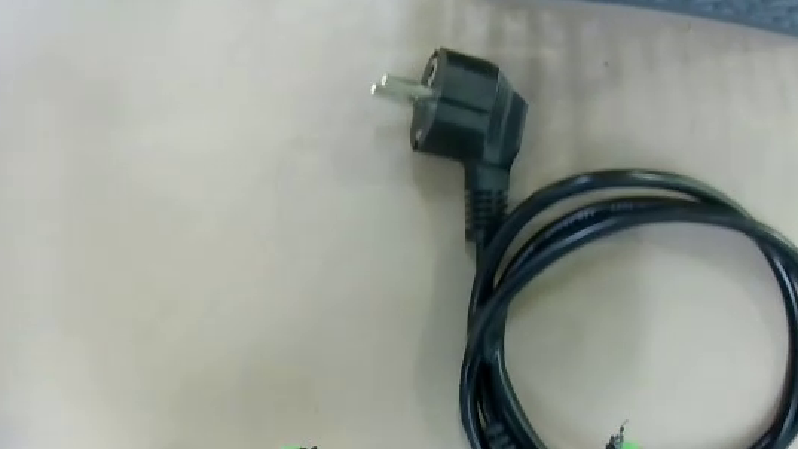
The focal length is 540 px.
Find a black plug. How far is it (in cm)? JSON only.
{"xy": [470, 112], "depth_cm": 17.1}
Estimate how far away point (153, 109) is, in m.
0.191
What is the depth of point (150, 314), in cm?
19.7
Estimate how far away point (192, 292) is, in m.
0.198
